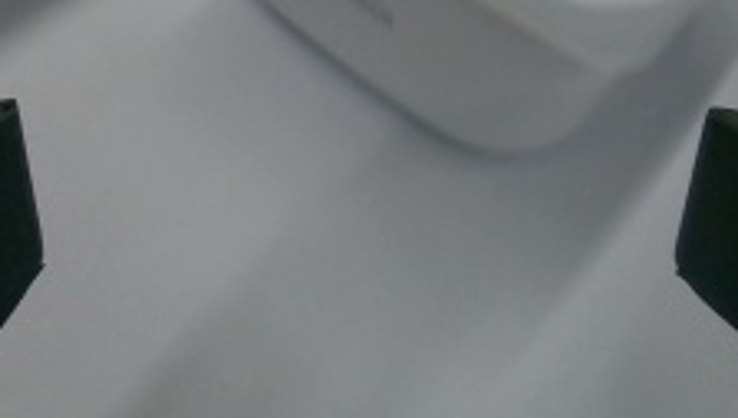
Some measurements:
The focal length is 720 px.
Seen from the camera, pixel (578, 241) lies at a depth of 7 in.
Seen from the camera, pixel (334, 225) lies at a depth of 7 in.
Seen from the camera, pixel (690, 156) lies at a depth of 7 in.
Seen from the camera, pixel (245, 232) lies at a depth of 6 in.
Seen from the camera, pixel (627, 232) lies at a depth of 7 in.
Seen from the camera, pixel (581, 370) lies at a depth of 6 in.
